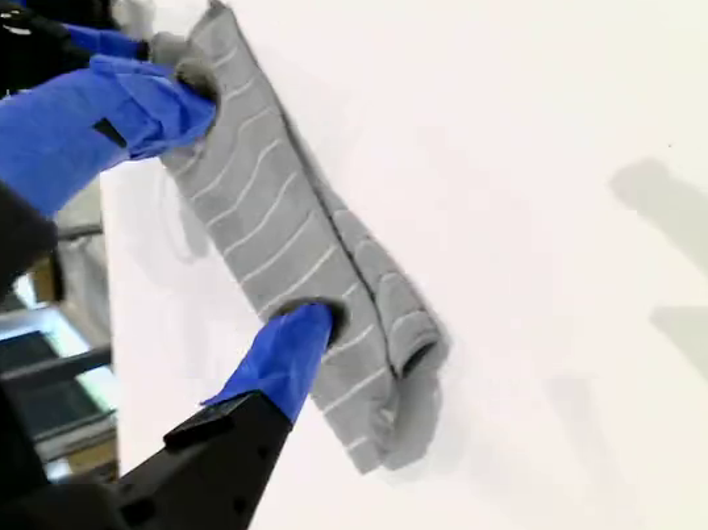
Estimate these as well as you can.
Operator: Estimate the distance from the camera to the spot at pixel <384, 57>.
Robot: 0.232 metres.
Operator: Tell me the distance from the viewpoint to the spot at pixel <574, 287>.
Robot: 0.198 metres.
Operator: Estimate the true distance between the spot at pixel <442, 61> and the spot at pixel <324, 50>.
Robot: 0.064 metres.
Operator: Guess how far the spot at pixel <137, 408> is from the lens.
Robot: 0.545 metres.
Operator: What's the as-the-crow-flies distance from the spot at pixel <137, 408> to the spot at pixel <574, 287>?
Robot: 0.455 metres.
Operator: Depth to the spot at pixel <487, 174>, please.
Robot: 0.211 metres.
